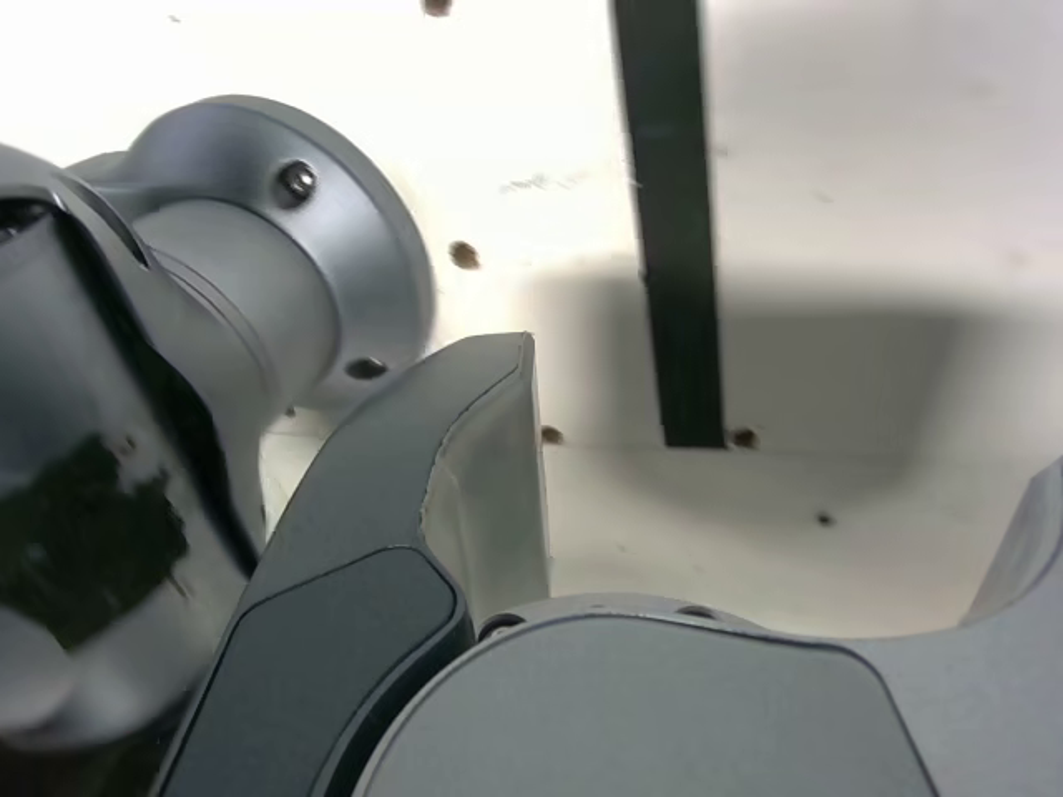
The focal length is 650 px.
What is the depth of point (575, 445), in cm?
22.7
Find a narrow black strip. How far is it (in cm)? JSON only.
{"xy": [658, 40], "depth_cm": 14.5}
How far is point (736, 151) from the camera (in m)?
0.155
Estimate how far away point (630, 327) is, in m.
0.192
